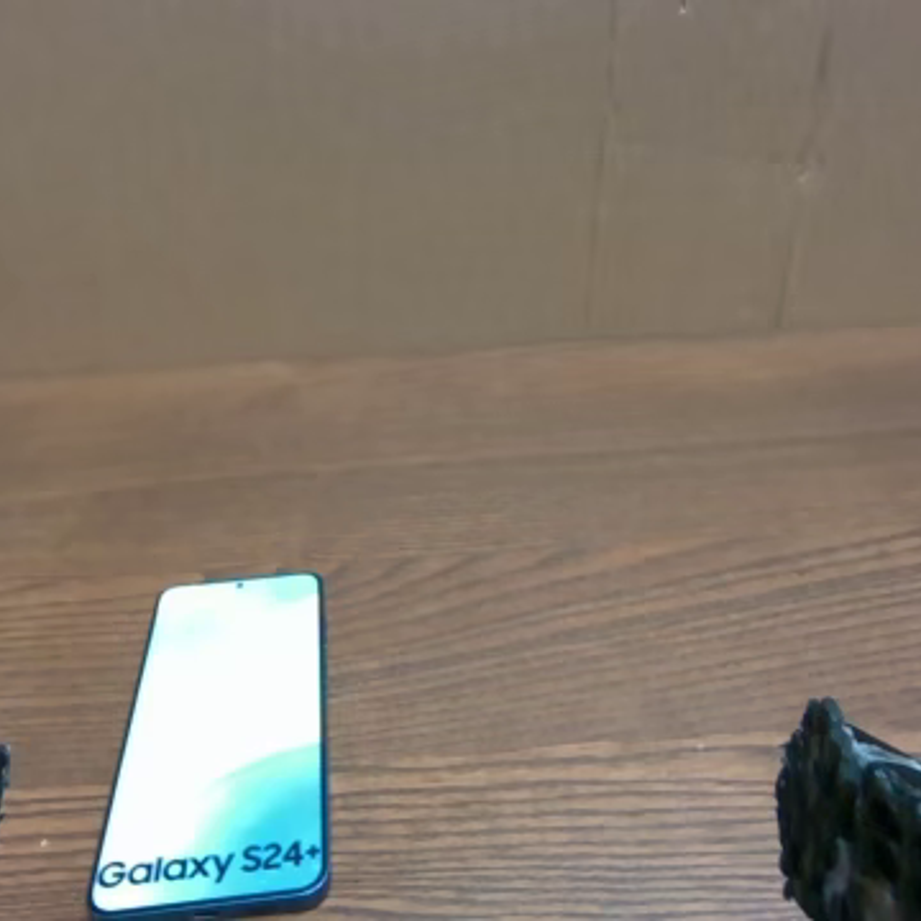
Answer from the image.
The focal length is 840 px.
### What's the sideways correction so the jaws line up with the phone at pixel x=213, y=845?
I need to move sideways to line up with the phone, and the move is 6.0 centimeters left.

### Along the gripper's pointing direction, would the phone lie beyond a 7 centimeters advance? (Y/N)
Y

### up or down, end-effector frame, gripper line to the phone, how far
Relative to where the jaws point in the wrist view, the phone is 15.7 centimeters down.

